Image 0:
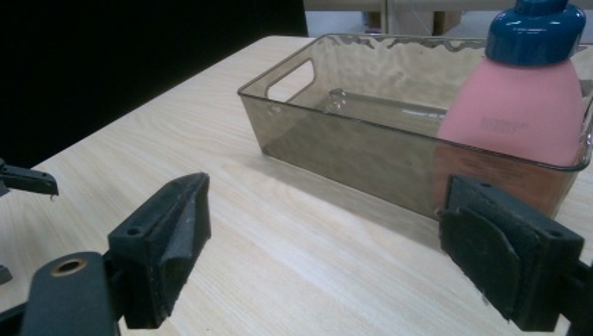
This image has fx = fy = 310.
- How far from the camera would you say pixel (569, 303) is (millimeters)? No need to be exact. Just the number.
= 62
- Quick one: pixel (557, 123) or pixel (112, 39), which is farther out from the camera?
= pixel (112, 39)
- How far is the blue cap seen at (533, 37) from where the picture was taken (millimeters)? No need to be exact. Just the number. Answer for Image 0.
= 139
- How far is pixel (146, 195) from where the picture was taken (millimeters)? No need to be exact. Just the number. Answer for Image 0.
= 331
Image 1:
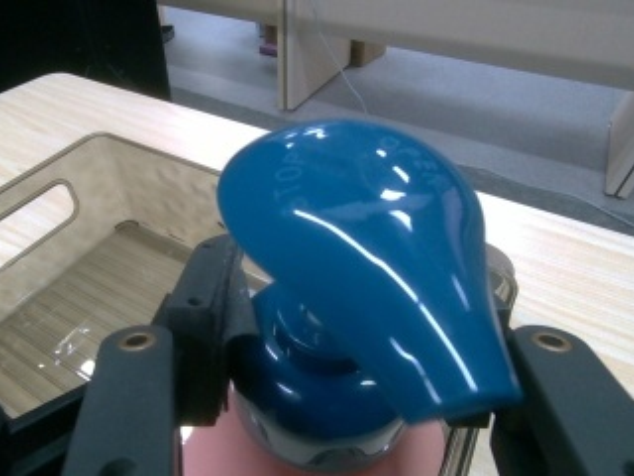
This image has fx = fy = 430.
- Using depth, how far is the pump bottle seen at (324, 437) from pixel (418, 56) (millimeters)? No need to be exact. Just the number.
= 2414
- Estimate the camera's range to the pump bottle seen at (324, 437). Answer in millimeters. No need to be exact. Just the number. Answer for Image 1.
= 76
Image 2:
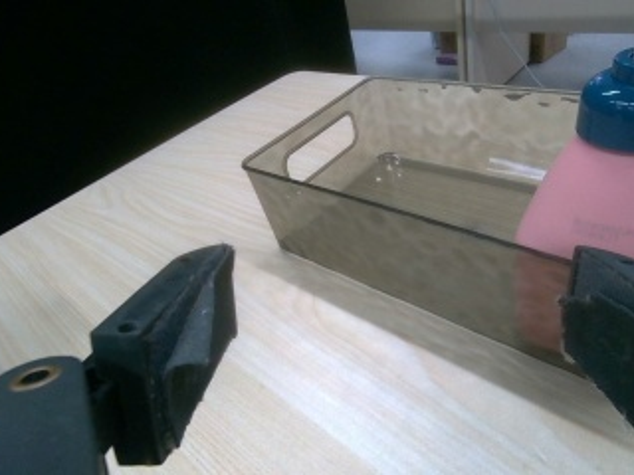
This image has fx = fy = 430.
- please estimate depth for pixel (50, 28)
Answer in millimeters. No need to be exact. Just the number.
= 842
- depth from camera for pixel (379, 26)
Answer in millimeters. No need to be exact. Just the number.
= 1824
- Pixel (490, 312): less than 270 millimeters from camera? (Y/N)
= Y
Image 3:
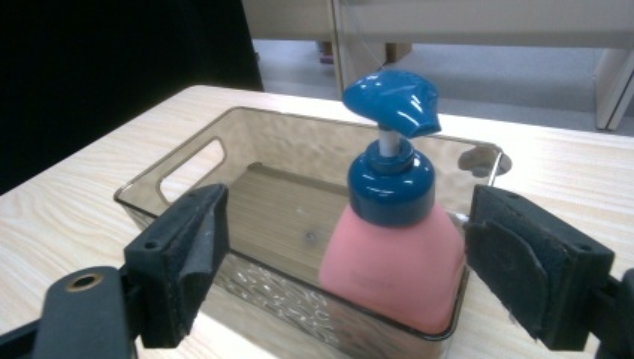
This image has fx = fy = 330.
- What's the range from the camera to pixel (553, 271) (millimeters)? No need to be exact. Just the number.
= 66
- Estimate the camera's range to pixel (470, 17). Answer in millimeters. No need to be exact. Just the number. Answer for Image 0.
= 2046
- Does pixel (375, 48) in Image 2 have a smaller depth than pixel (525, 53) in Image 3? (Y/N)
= N
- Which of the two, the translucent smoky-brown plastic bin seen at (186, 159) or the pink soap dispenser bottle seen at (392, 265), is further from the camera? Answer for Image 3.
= translucent smoky-brown plastic bin
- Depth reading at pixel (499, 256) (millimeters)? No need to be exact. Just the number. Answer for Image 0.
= 72
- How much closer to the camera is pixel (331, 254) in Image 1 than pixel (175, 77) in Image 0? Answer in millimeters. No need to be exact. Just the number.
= 983
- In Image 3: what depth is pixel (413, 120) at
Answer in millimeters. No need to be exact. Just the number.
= 96
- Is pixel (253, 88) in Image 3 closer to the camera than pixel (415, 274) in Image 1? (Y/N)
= N
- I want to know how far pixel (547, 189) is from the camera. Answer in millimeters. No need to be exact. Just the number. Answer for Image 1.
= 1481
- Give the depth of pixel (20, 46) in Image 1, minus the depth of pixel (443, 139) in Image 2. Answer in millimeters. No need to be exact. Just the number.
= 674
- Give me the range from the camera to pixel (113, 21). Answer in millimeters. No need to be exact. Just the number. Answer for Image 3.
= 995
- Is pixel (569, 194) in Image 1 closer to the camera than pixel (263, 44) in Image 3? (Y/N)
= Y
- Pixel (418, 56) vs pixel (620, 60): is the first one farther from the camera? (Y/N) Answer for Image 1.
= Y
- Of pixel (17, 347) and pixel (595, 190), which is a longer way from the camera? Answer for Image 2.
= pixel (17, 347)
